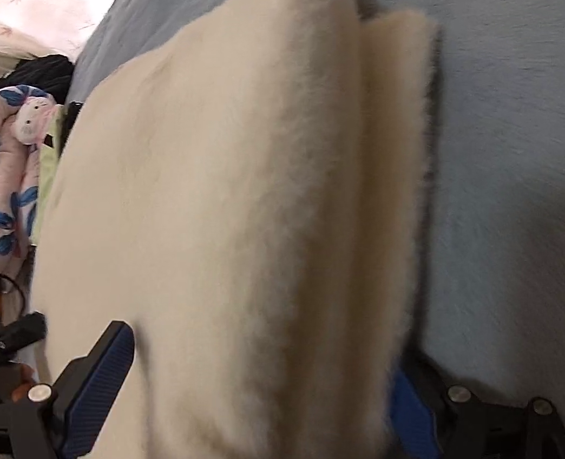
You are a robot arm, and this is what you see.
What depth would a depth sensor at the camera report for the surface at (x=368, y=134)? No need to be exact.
0.10 m.
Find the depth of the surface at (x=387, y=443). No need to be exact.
0.08 m.
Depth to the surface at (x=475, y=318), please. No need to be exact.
0.07 m.
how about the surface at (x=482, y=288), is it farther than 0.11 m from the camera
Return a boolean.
False
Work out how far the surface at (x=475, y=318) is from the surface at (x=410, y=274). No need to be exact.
0.02 m.
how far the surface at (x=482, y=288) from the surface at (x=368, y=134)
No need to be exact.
0.06 m.
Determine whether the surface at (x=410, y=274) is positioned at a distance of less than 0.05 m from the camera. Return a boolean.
False
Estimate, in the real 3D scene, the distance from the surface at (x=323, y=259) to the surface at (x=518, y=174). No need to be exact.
0.06 m.
